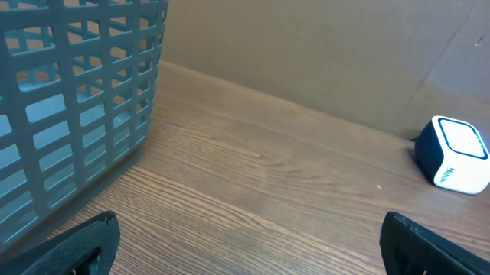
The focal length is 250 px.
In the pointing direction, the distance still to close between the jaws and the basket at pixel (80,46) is 11.2 centimeters.
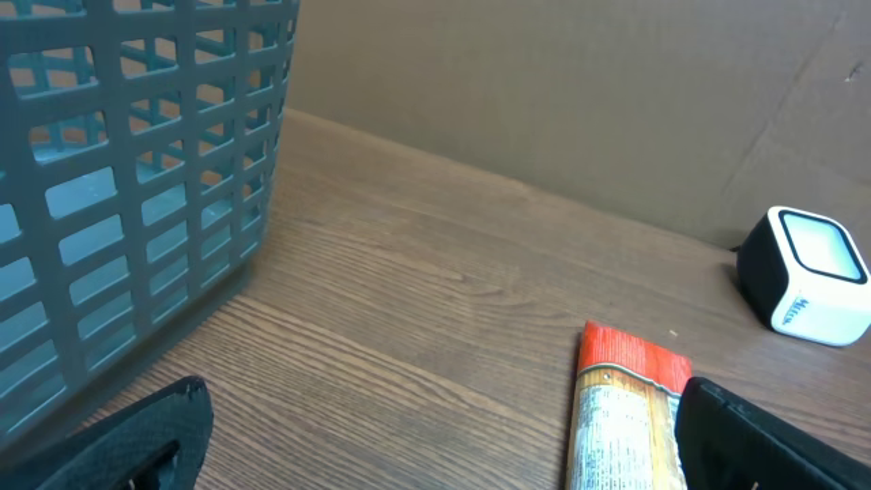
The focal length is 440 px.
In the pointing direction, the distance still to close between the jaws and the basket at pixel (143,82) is 11.2 centimeters.
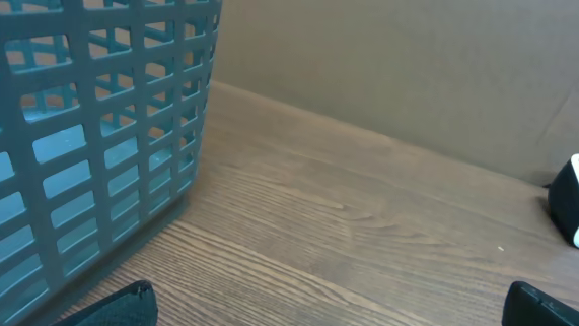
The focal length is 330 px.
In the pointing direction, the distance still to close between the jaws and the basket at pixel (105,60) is 11.2 centimeters.
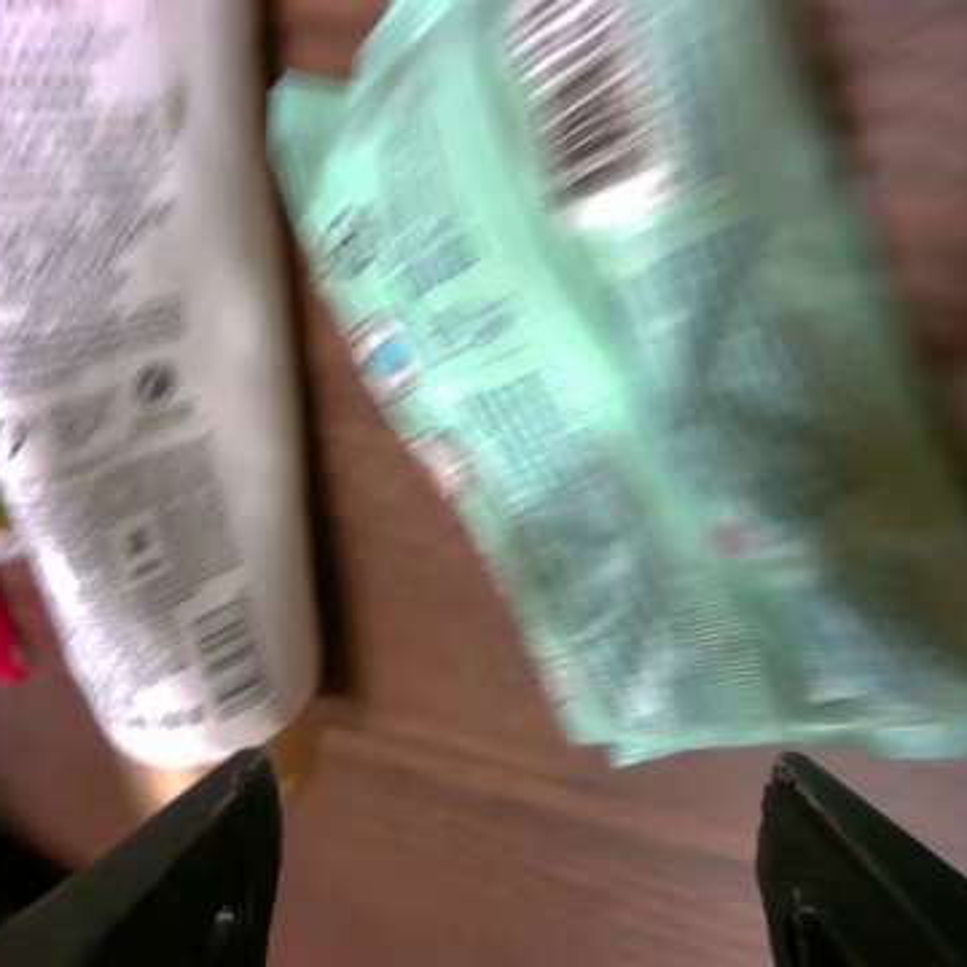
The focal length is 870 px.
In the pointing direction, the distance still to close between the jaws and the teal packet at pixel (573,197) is 4.1 centimeters.
